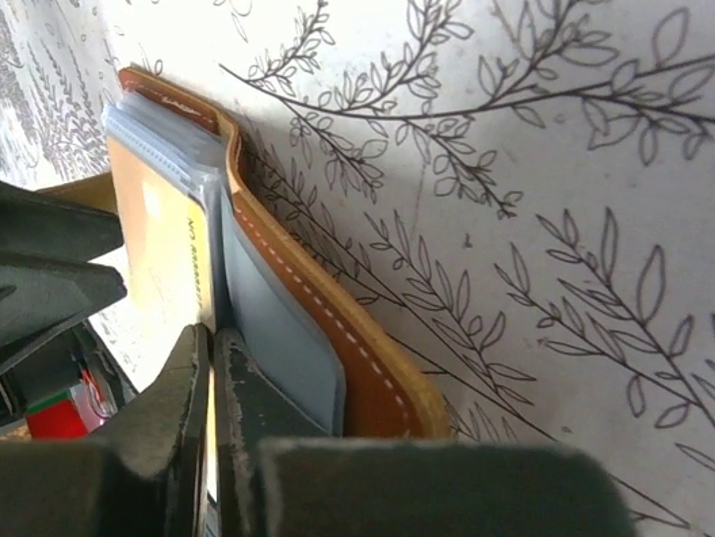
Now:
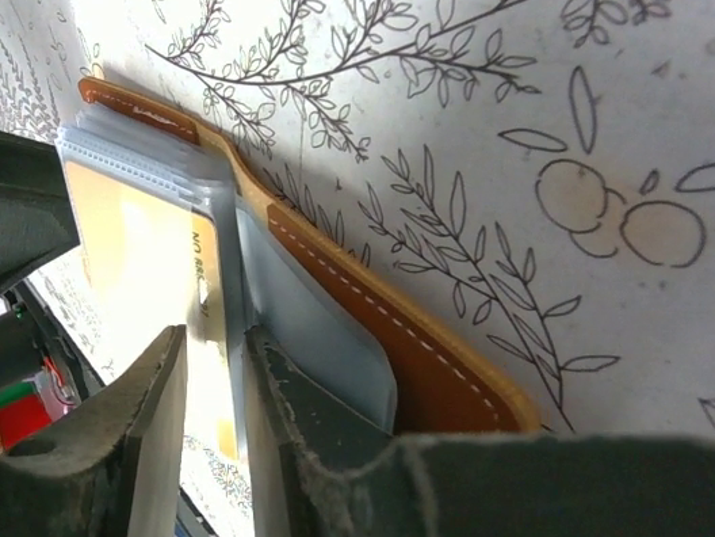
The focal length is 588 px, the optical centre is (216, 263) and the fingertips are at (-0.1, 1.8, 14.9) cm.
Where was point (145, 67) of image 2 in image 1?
[218, 88]
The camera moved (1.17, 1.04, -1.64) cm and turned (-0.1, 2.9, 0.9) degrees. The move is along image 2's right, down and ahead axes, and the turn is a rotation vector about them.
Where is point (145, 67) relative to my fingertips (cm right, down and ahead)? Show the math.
In image 1: (218, 88)
Lens distortion: small
Without the rotation = (218, 88) rotated by (0.1, -2.9, -0.9) degrees = (185, 87)
Shift in x = 185 - 145 = 40 px
Pixels from centre = 185 - 216 = -31 px
Depth = (focal length * move right - pixels from centre * move ahead) / shift = (588 * 1.17 - (-31) * (-1.64)) / 40 = (687.96 - 50.84) / 40 = 637.12 / 40 = 15.9 cm
Right of the camera = (x - centre x) * depth / focal length = (145 - 216) * 15.9 / 588 = -1.9 cm
Down from the camera = (y - centre y) * depth / focal length = (67 - 263) * 15.9 / 588 = -5.3 cm
From the fingertips = (right, down, depth) - fingertips = (-1.9, -5.3, 15.9) - (-0.1, 1.8, 14.9) = (-1.8, -7.1, 1.0) cm
Between the fingers? no
